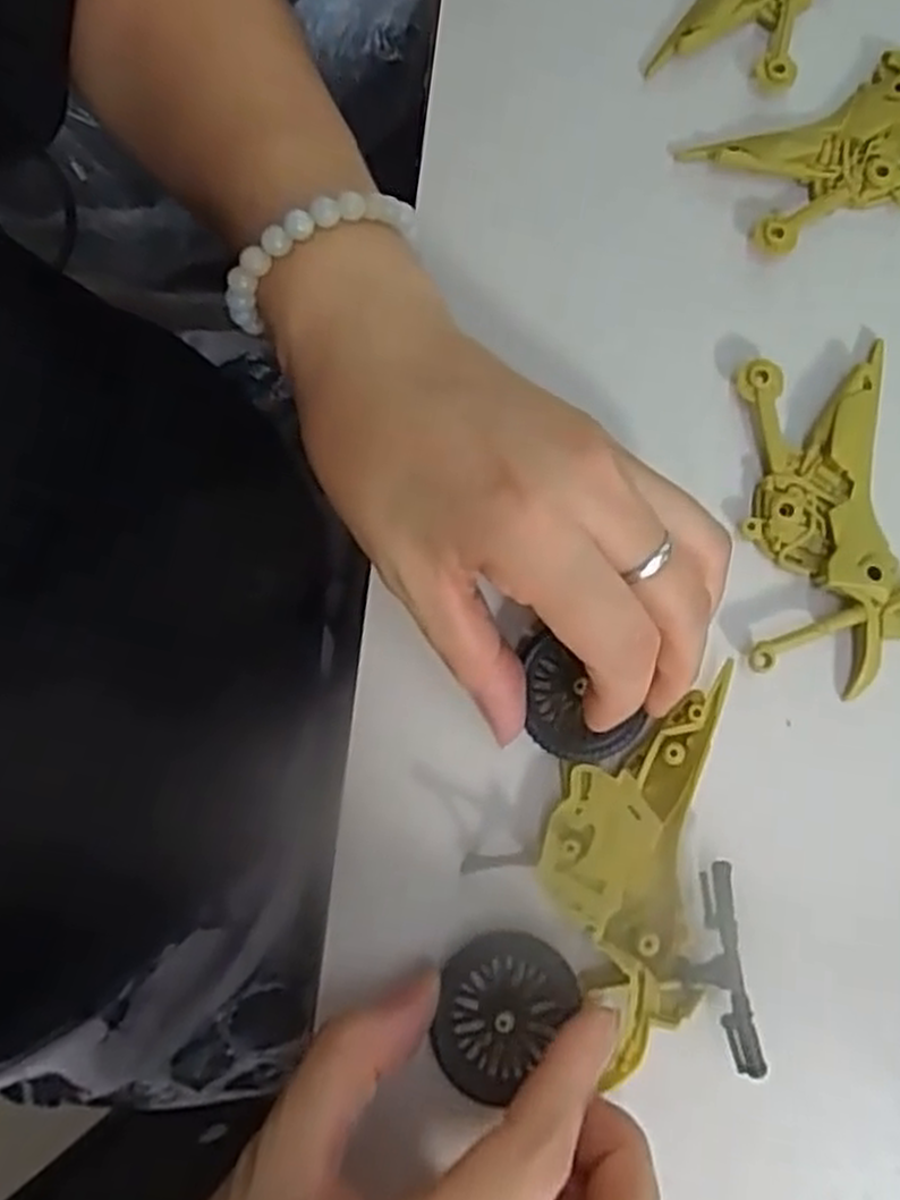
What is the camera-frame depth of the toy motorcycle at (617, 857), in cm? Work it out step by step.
Opposite edges: (732, 661), (732, 1049)
Real size across the line of sight ≈ 10.3 cm
Apparent size = 1049 - 661 = 388 px
Focal length ≈ 890 px
Depth = focal length * real size / apparent size = 890 * 10.3 / 388 = 23.6 cm
